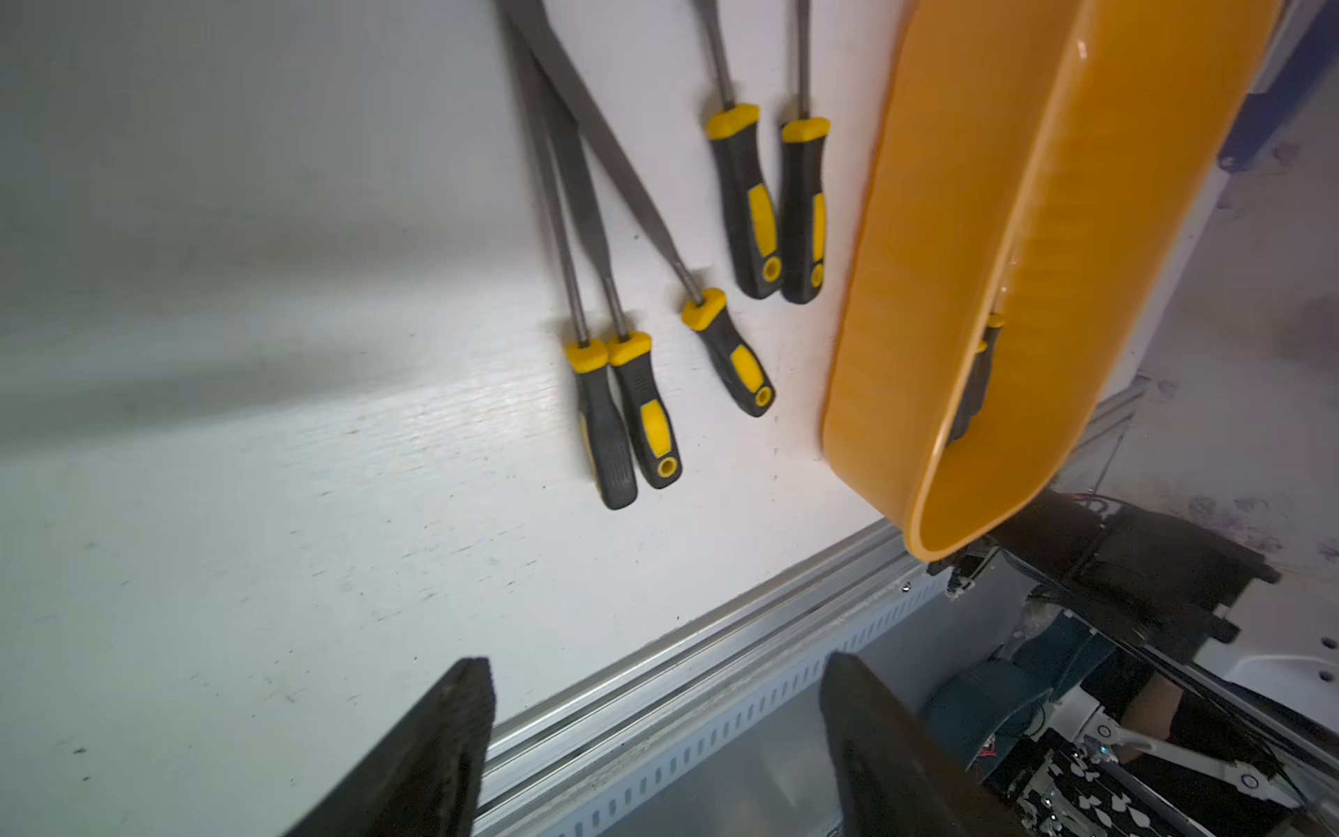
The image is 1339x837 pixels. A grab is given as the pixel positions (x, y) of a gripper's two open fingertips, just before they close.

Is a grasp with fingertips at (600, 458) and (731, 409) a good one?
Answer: No

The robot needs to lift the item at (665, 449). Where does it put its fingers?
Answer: [[537, 405], [672, 348]]

